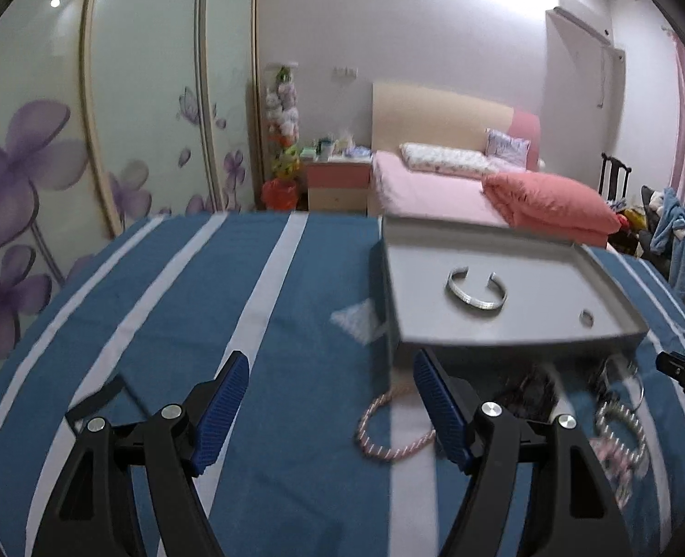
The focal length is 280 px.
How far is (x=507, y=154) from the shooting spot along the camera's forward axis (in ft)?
5.918

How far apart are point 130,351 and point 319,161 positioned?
1848 millimetres

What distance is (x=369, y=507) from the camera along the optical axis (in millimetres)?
122

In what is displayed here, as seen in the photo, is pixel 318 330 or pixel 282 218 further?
pixel 282 218

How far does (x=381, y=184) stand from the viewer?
5.041 ft

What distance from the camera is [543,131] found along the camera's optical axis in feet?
5.935

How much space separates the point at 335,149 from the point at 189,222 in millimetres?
1732

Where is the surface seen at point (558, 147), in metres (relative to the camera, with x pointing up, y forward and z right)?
(1.215, 1.868, 2.034)

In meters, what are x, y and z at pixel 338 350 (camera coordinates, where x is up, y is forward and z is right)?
(-0.056, 0.219, -0.003)

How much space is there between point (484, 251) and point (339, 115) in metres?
1.987

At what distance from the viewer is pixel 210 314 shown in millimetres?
244

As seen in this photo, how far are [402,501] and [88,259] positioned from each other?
885mm

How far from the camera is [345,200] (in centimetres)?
197.7

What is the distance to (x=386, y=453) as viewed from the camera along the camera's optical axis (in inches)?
5.90

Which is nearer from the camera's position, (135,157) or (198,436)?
(198,436)

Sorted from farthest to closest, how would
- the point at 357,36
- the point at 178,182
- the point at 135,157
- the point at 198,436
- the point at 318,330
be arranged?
the point at 357,36
the point at 178,182
the point at 135,157
the point at 318,330
the point at 198,436

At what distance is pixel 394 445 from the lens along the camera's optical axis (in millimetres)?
156

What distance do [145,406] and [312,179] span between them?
1919 millimetres

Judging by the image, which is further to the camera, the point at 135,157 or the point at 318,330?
the point at 135,157

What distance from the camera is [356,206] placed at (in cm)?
199.5

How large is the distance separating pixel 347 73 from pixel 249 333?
2169 mm

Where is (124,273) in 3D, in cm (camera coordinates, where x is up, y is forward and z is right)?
(0.7, 29.0, -28.2)

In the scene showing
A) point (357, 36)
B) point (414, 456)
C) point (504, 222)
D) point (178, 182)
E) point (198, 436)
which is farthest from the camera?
point (357, 36)
